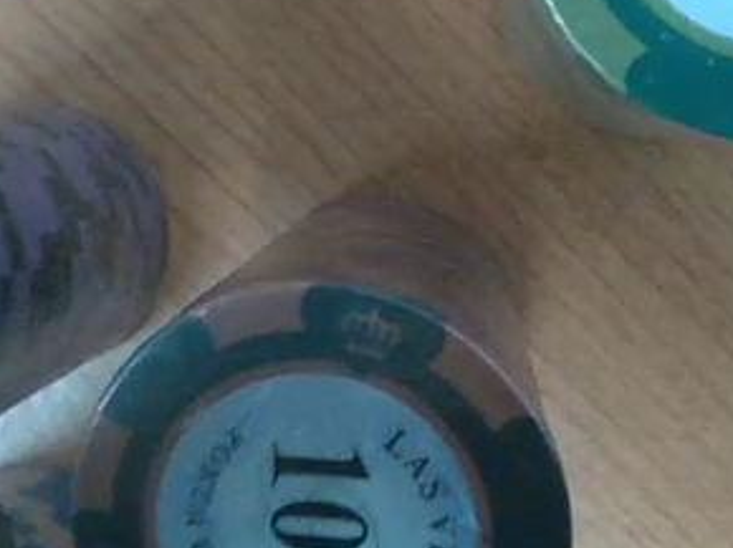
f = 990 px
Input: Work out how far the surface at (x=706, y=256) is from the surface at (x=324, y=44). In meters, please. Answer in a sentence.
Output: The actual distance between the surface at (x=706, y=256) and the surface at (x=324, y=44) is close to 0.062 meters.
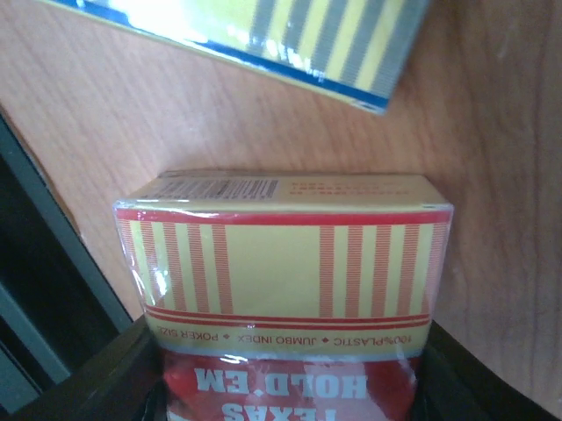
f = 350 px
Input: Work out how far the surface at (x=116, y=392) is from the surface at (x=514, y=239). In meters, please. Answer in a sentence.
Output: The actual distance between the surface at (x=116, y=392) and the surface at (x=514, y=239) is close to 0.092 meters.
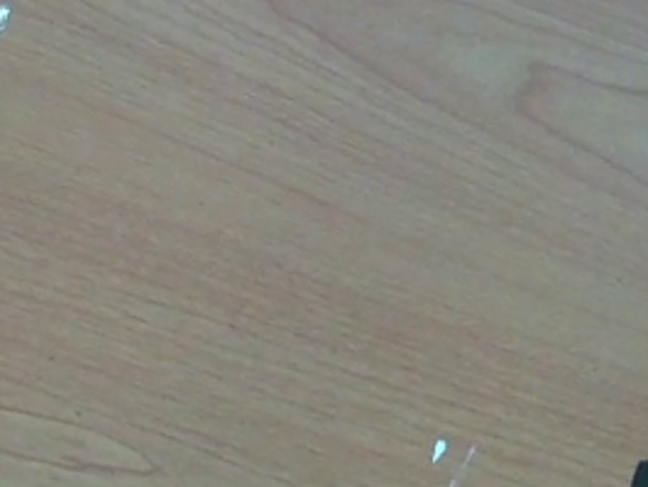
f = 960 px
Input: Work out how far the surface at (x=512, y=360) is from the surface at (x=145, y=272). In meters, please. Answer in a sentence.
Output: The actual distance between the surface at (x=512, y=360) and the surface at (x=145, y=272) is close to 0.144 meters.
